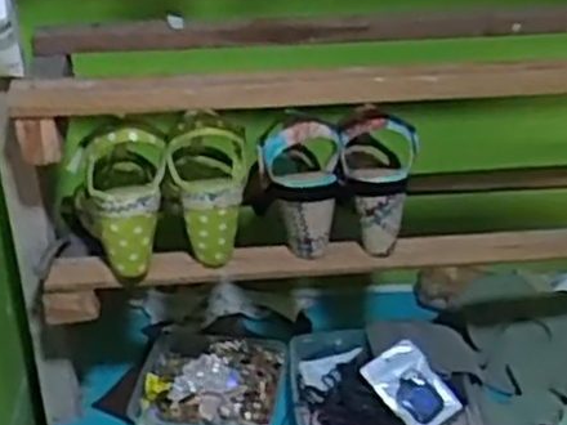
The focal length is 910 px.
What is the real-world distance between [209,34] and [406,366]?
42.5 centimetres

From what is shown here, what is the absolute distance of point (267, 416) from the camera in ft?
3.356

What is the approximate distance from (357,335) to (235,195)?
0.334m

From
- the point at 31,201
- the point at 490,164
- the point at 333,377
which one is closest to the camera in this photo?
the point at 31,201

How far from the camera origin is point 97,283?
93.6 centimetres

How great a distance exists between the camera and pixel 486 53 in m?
0.983

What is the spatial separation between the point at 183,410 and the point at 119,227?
254mm

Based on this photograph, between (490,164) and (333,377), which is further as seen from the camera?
(490,164)

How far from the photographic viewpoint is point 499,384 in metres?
1.101

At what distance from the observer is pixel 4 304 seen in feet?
3.390

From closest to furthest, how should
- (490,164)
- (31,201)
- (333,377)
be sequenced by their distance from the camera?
1. (31,201)
2. (333,377)
3. (490,164)

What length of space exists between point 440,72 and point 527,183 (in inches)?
12.20

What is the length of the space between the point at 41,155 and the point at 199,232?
0.165m

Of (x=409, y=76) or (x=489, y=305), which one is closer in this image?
(x=409, y=76)

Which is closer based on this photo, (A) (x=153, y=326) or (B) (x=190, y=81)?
(B) (x=190, y=81)

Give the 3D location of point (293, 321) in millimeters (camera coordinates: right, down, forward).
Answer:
(14, 153, 1281)

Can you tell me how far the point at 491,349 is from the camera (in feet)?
3.692

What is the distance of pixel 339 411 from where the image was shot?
1.013 meters

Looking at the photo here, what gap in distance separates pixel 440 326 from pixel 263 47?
417 mm

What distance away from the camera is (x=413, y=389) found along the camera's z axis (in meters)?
1.003

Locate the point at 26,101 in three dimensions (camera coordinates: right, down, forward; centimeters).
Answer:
(-22.8, -9.9, 81.0)

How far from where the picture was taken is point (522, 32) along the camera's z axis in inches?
38.01

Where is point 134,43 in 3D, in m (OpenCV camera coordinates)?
(-0.158, -0.179, 0.962)
